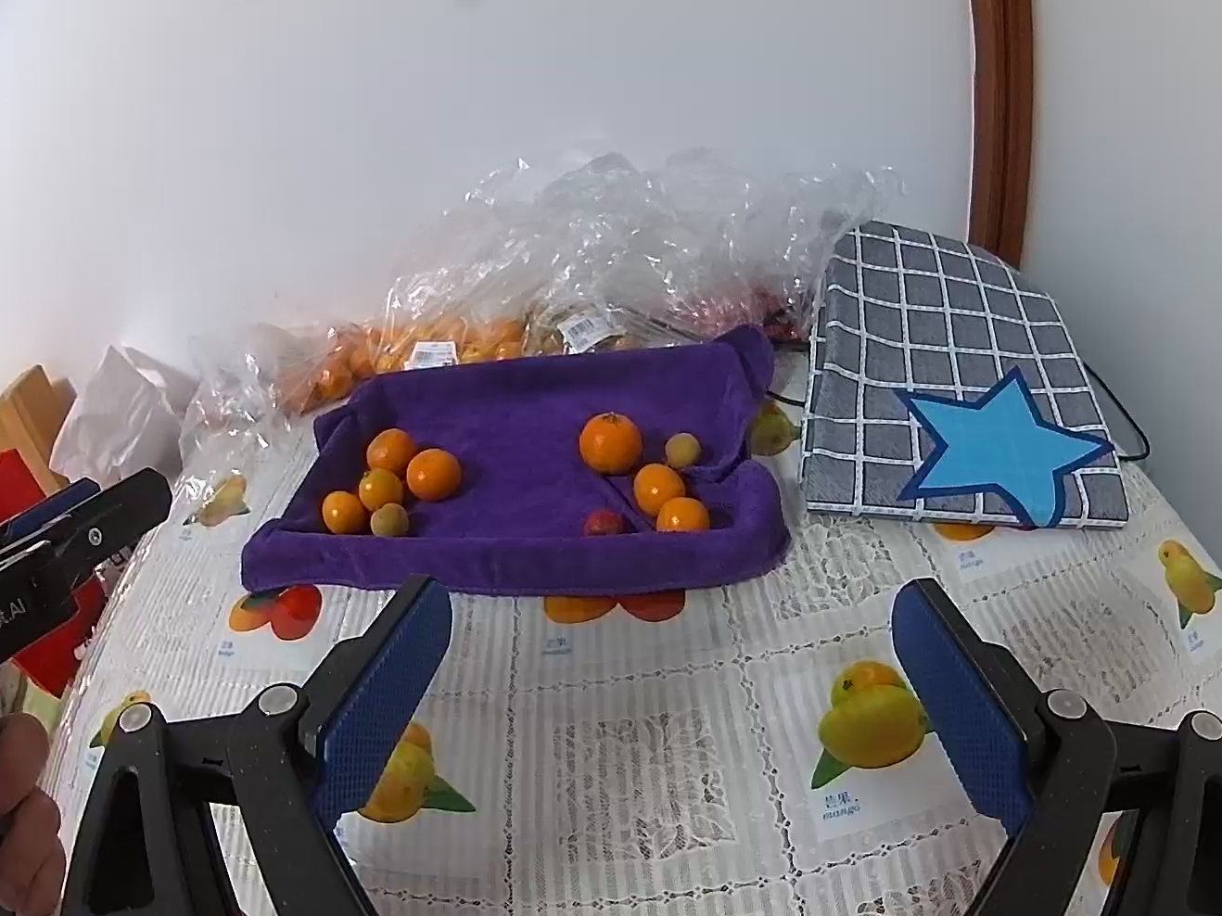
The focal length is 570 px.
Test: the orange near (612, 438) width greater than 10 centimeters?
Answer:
no
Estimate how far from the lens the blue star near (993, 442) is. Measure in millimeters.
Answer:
The blue star near (993, 442) sits about 355 millimeters away.
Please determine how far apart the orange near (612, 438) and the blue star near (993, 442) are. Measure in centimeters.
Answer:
They're about 26.7 centimeters apart.
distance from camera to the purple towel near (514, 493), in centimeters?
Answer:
Roughly 39.1 centimeters.
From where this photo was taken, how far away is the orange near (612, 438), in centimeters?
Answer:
Its depth is about 38.5 centimeters.
